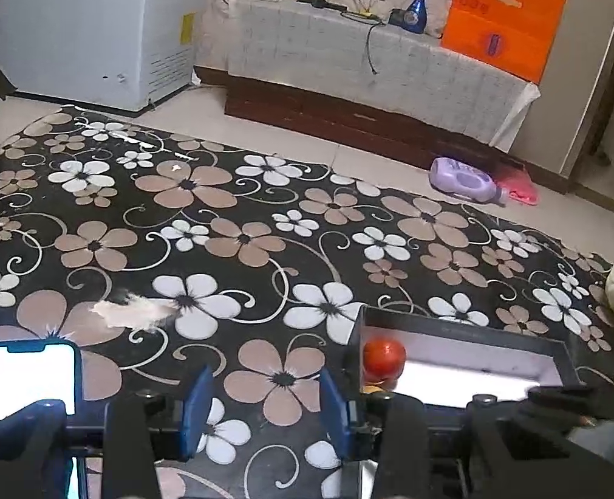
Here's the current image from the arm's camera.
Is the spot at (116, 265) more remote from the camera than the spot at (509, 41)? (Y/N)
N

Which lies at a shorter distance from the camera: the spot at (42, 202) or the spot at (84, 268)?
the spot at (84, 268)

Say how far the spot at (42, 202) is from the spot at (136, 235).
113 millimeters

